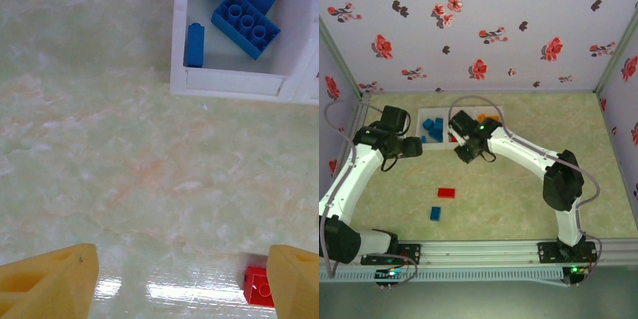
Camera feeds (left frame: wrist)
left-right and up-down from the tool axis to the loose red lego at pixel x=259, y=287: 7.8 cm to the right; 17.0 cm down
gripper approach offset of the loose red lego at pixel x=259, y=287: 10.0 cm
